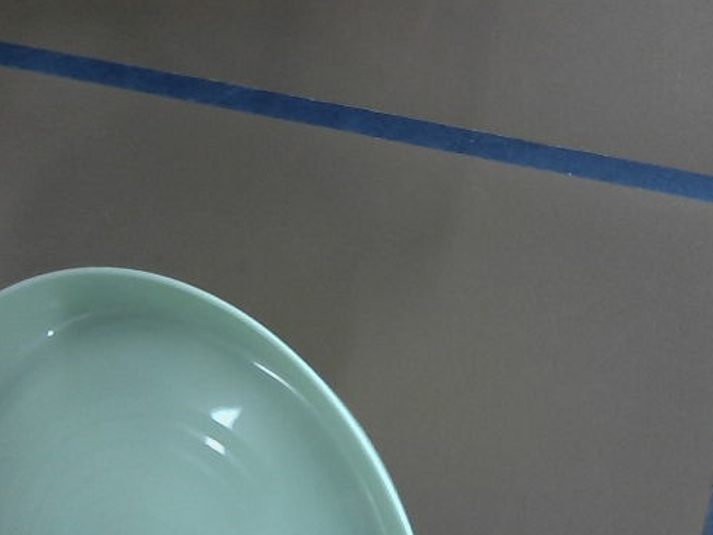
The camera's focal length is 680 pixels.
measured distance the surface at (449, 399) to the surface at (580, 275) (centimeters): 6.9
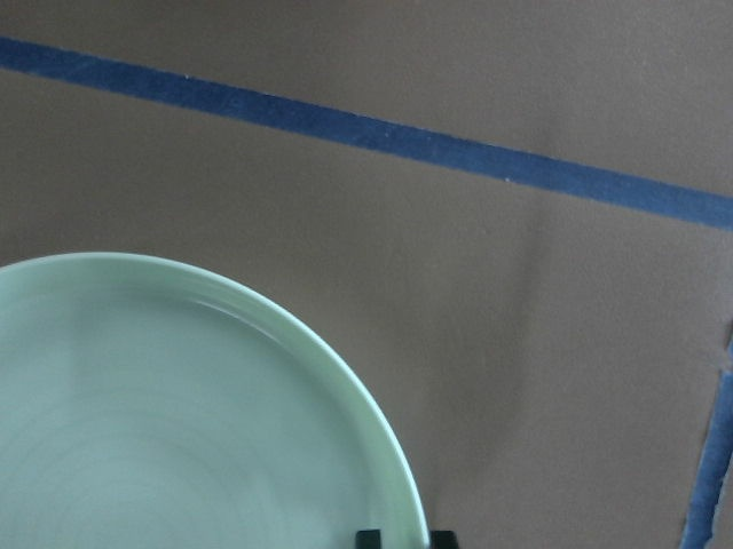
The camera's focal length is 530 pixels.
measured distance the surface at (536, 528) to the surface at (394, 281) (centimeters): 8.7
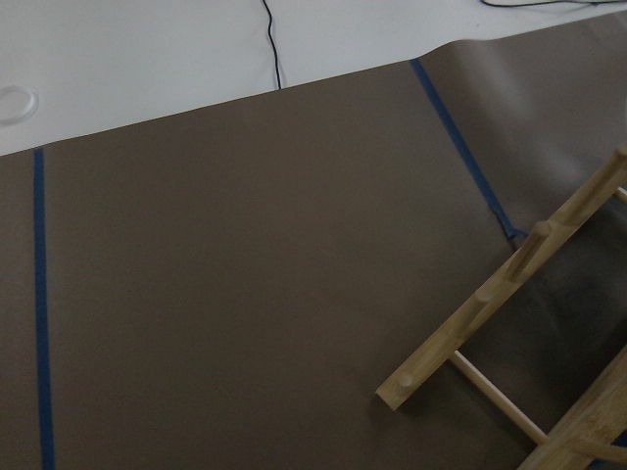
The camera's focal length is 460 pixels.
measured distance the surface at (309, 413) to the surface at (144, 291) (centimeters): 17.2
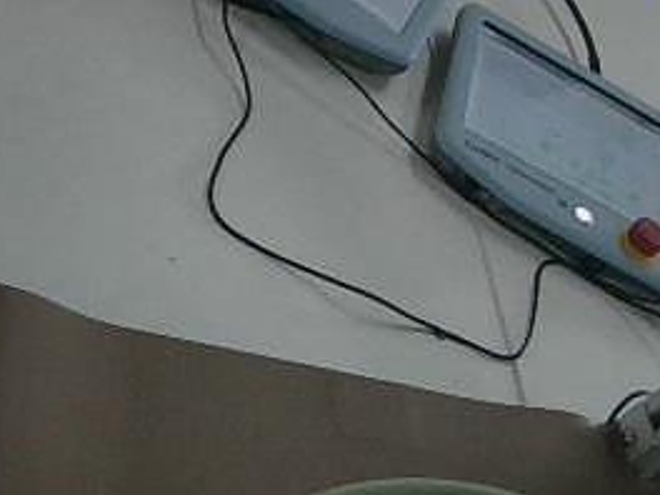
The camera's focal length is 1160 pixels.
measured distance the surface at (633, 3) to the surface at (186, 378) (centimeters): 87.9
